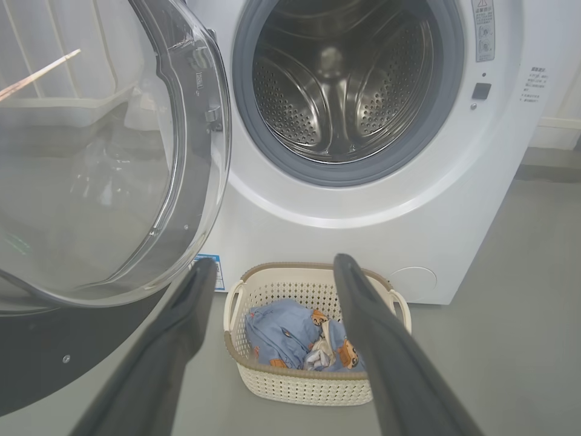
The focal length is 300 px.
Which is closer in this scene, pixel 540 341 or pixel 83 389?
pixel 83 389

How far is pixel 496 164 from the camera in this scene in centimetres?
47.2

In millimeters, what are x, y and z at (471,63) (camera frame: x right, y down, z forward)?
(250, -213, 411)

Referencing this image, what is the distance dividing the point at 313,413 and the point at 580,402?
464mm

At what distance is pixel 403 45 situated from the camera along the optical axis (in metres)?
0.423

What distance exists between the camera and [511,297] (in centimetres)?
71.3

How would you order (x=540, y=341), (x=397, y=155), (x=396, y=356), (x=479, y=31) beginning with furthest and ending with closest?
(x=540, y=341), (x=397, y=155), (x=479, y=31), (x=396, y=356)

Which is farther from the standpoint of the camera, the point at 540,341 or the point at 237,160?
the point at 540,341

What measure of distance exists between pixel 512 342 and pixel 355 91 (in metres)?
0.581

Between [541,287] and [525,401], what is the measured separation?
1.136 feet

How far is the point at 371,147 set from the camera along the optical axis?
0.508 m

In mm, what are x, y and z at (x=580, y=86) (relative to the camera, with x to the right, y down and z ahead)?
(1152, -522, 1164)

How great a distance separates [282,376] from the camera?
1.359 feet

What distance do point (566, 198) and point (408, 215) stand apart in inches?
41.53

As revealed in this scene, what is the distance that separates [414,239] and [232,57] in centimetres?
43.6

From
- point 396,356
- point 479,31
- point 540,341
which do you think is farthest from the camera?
point 540,341

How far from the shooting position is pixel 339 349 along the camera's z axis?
1.647 feet

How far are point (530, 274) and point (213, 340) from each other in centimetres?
79.7

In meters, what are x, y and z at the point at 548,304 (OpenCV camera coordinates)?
(0.594, 0.201, 0.696)

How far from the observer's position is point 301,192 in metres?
0.538

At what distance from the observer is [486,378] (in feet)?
1.793

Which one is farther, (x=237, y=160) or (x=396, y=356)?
(x=237, y=160)

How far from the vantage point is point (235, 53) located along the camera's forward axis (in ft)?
1.338
